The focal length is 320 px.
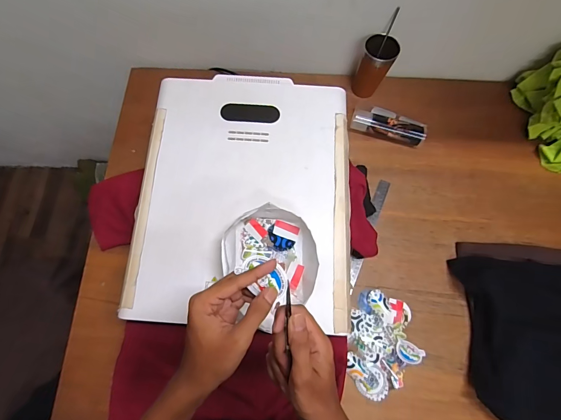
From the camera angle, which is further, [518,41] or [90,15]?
[90,15]

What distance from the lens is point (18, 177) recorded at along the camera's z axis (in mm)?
1556

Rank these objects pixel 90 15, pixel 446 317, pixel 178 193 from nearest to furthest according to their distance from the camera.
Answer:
1. pixel 178 193
2. pixel 446 317
3. pixel 90 15

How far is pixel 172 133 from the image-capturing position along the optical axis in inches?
25.06

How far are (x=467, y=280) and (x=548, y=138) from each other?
0.47m

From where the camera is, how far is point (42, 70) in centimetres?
132.2

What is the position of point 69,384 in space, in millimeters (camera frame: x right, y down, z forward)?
(-433, 358, 619)

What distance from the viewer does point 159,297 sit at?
1.795 ft

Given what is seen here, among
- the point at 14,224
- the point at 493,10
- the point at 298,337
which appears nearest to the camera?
the point at 298,337

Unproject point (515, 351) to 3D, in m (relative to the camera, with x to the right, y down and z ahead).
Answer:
(0.488, 0.298, 0.723)

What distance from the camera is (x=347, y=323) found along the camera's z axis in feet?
1.85

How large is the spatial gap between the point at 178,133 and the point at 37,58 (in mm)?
1163

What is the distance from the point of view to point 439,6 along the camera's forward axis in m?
0.90

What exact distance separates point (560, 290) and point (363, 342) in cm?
42.4

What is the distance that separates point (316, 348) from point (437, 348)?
0.50 meters

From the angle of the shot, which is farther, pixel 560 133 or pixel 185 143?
pixel 560 133

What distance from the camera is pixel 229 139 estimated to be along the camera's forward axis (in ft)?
2.11

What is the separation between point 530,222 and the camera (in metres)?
0.84

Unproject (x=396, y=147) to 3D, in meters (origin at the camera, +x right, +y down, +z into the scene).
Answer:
(0.302, -0.166, 0.880)

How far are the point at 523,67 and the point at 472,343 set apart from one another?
0.73m

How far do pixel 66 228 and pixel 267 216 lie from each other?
138.9cm

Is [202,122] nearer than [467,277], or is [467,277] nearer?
[202,122]

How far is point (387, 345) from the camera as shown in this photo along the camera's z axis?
71.0cm
